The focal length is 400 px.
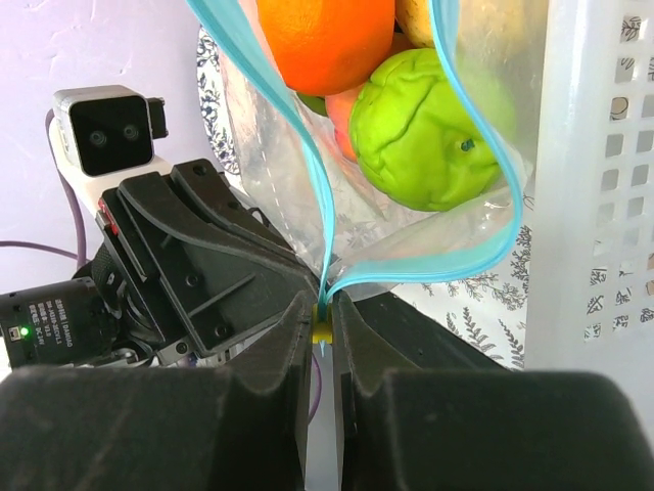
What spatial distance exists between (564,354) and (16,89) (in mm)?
660

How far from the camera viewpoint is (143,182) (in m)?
0.204

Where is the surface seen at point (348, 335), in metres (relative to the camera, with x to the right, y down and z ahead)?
(0.005, 0.021, 0.100)

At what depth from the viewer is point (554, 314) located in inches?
5.17

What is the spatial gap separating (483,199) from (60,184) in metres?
0.620

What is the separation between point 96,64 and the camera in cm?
55.1

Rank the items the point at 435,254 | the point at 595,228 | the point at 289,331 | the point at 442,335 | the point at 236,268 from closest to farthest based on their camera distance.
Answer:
the point at 289,331, the point at 595,228, the point at 435,254, the point at 236,268, the point at 442,335

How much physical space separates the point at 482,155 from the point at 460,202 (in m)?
0.021

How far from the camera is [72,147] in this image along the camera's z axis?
21.1 cm

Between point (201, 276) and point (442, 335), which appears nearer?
point (201, 276)

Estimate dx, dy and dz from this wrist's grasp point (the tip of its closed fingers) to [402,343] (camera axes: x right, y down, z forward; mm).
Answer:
(71, 68, 226)

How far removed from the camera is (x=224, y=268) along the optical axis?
7.45 inches

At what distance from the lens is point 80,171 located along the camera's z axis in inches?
8.63

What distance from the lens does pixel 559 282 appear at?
0.420ft

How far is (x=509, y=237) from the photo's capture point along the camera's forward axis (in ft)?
0.437

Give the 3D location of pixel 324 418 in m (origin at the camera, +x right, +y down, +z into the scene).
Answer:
(-0.004, 0.239, 0.567)

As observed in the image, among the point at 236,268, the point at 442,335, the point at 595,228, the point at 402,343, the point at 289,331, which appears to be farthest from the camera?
the point at 402,343

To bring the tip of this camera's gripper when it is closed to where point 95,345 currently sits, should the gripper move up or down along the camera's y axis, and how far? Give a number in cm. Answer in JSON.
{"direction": "down", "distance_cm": 4.0}

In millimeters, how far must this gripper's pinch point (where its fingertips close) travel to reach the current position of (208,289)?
79

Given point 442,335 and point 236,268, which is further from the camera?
point 442,335

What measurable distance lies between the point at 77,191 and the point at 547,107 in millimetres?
231

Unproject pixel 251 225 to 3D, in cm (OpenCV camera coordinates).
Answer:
(-3.7, -1.2, 19.8)

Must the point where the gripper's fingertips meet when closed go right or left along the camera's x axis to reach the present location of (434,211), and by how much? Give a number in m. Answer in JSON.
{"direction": "right", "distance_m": 0.048}

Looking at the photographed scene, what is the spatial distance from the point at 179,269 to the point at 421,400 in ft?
0.620

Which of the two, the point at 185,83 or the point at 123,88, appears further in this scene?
the point at 185,83

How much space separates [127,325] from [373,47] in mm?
231

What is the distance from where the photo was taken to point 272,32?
0.151 m
